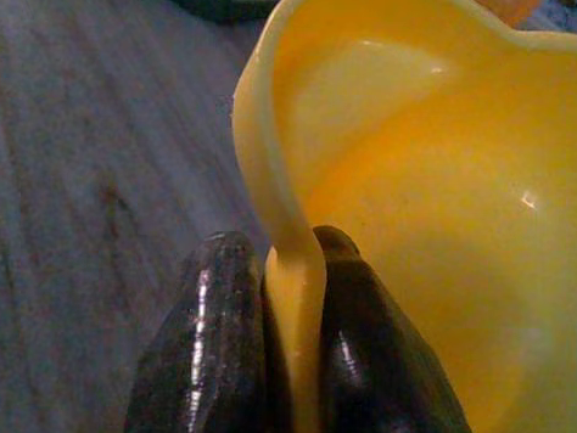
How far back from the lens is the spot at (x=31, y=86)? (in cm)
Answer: about 20.1 cm
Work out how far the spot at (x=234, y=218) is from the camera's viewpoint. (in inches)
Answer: about 7.9 in
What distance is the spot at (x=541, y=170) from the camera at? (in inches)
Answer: about 5.5 in
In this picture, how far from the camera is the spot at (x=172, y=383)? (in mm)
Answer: about 58 mm
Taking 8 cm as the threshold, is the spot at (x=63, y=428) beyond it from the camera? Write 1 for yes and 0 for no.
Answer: 1
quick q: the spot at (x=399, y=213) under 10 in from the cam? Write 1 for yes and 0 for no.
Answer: 1
